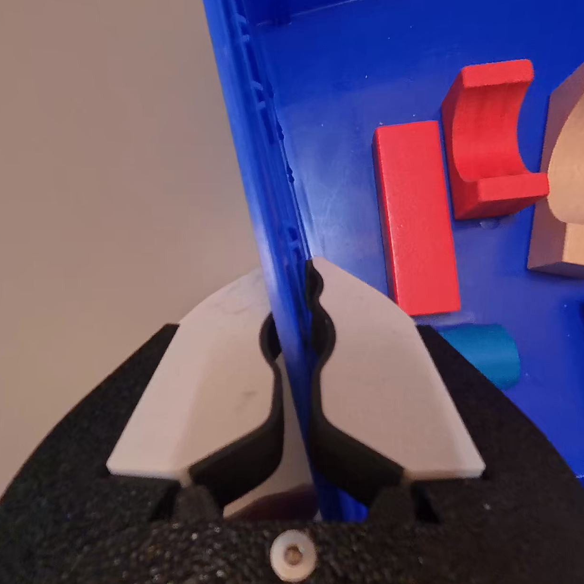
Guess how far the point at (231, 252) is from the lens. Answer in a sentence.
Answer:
It's 20 cm away.
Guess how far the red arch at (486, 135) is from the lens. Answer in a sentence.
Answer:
It's 18 cm away.
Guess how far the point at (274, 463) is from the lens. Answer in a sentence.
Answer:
It's 8 cm away.
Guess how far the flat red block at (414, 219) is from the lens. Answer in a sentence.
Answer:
It's 17 cm away.
